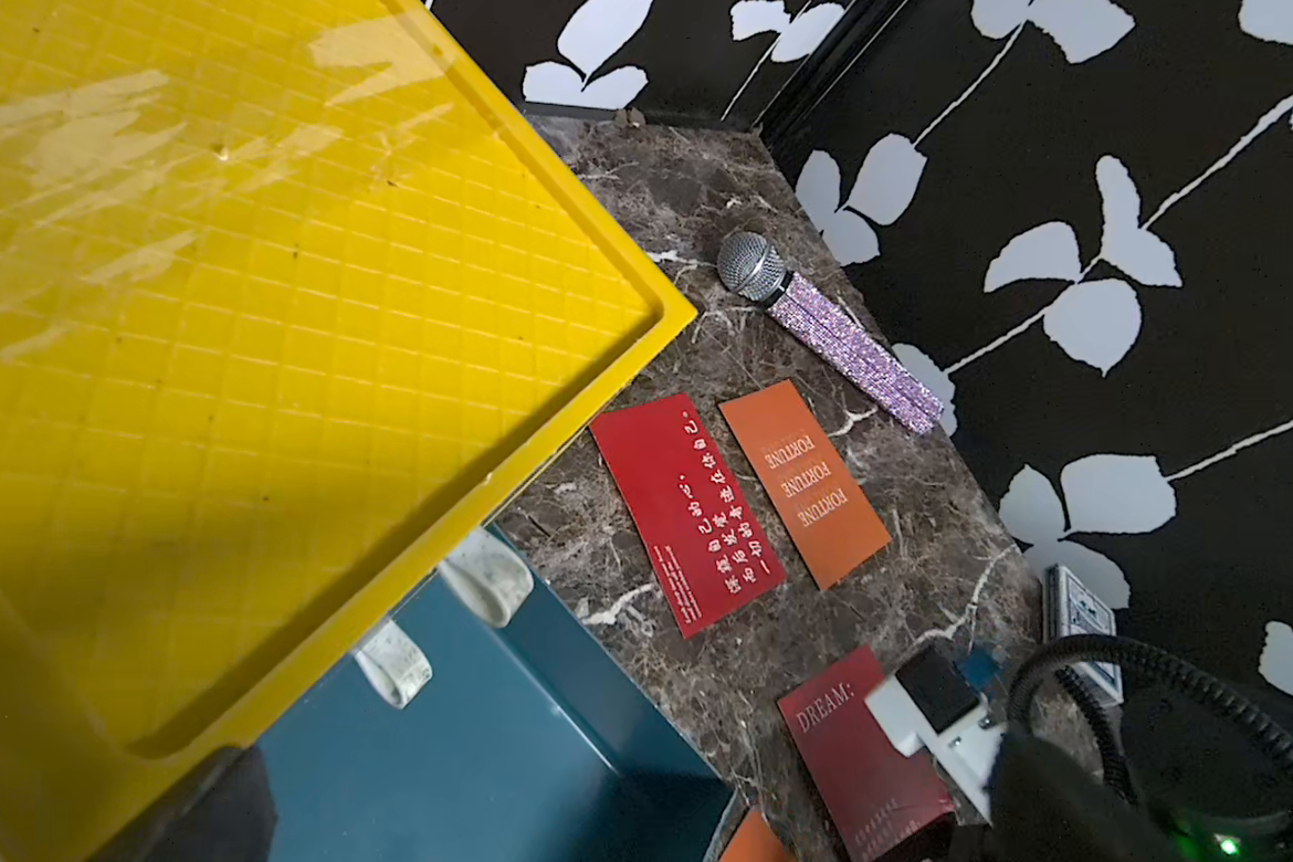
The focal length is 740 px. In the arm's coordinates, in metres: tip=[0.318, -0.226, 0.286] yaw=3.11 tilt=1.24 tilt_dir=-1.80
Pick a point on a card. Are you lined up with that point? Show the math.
Card: pixel (715, 560)
Where the gripper would land if it went straight down: (474, 841)
Gap right in the image: about 0.223 m
Gap up in the image: about 0.198 m
Image right, in the arm's axes = (cos(yaw), sin(yaw)) = (cos(3.11), sin(3.11)) = (-1.000, 0.032)
Image up, in the arm's axes = (-sin(yaw), cos(yaw)) = (-0.032, -1.000)
Move = gap right * image right + gap up * image up = 0.223 * (-1.000, 0.032) + 0.198 * (-0.032, -1.000) = (-0.229, -0.191) m
New position = tip + move = (0.318, -0.226) + (-0.229, -0.191) = (0.089, -0.417) m
Length of the move = sqrt((-0.229)^2 + (-0.191)^2) = 0.298 m
Lined up (within 0.02 m)? 0.298 >= 0.02, so no
